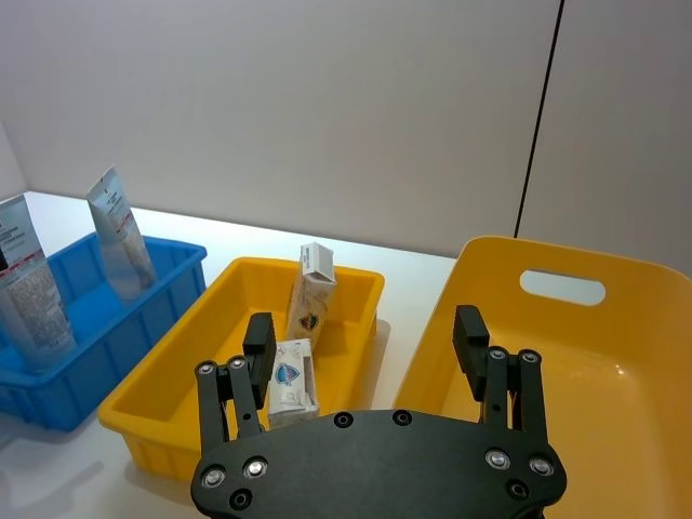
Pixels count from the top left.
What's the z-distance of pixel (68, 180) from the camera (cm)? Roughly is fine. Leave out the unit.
80
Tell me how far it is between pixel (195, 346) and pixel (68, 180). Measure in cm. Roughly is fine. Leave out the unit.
59
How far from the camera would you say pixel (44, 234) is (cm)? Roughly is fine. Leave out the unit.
70
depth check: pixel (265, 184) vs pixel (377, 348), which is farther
pixel (265, 184)
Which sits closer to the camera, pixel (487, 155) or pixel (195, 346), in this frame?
pixel (195, 346)
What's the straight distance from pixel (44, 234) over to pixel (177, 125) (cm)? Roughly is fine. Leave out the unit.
29
